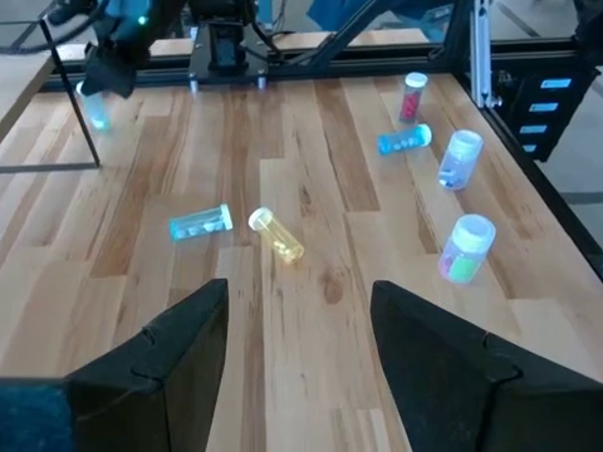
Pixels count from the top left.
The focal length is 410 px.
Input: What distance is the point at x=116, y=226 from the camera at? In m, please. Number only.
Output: 0.430
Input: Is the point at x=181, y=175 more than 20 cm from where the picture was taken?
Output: Yes.
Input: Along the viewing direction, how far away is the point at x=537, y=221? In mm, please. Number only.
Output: 450
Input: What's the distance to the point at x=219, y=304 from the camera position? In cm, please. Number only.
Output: 8.8
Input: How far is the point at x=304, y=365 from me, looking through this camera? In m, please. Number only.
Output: 0.332
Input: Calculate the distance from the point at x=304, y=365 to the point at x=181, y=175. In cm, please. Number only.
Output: 28.3
